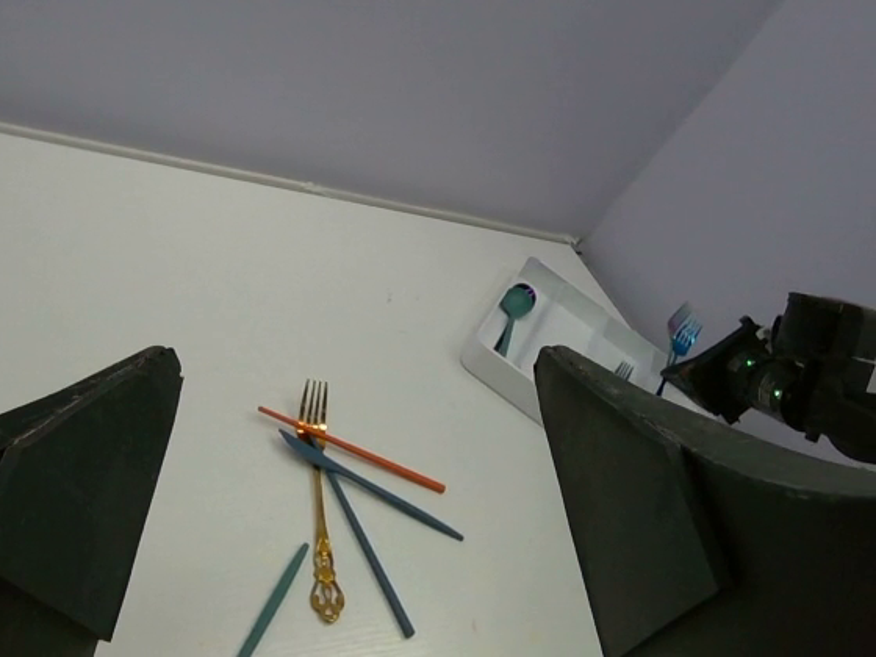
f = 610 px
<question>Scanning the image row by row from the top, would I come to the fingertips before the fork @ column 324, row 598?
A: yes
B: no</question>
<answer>A</answer>
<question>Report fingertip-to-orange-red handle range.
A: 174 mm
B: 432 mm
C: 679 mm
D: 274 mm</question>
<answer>B</answer>
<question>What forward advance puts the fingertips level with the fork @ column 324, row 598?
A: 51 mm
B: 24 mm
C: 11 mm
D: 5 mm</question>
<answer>B</answer>
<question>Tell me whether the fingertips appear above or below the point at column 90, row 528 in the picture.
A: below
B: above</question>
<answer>B</answer>
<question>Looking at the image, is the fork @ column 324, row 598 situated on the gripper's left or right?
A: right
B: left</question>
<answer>B</answer>
